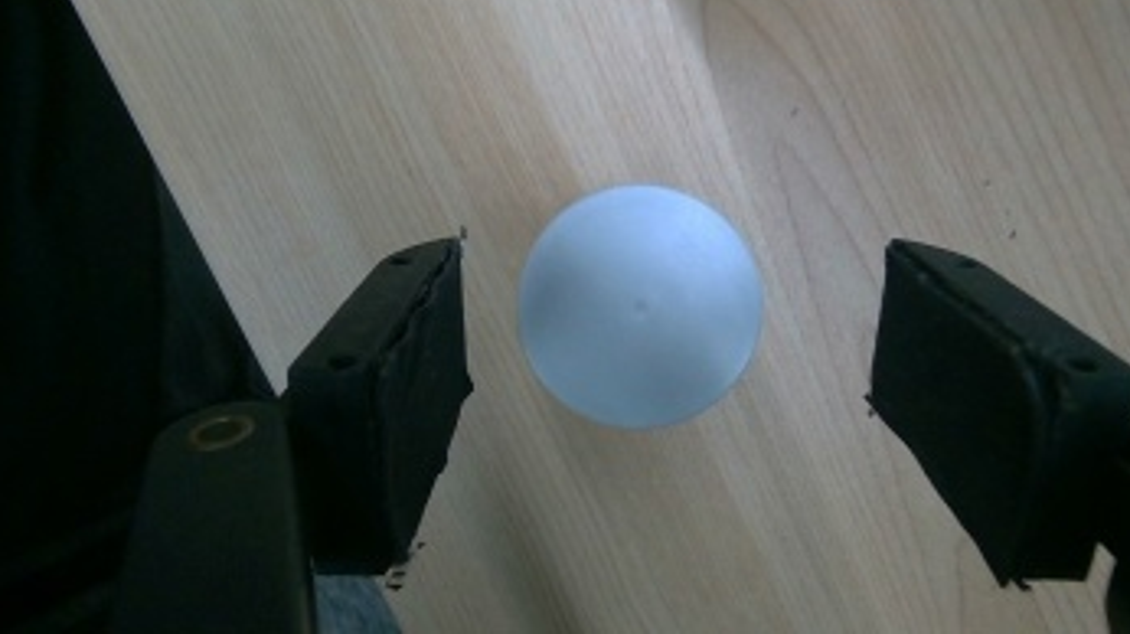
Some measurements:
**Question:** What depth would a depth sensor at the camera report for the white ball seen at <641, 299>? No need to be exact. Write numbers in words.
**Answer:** eleven centimetres

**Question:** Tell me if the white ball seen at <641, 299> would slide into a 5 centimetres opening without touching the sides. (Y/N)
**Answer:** Y

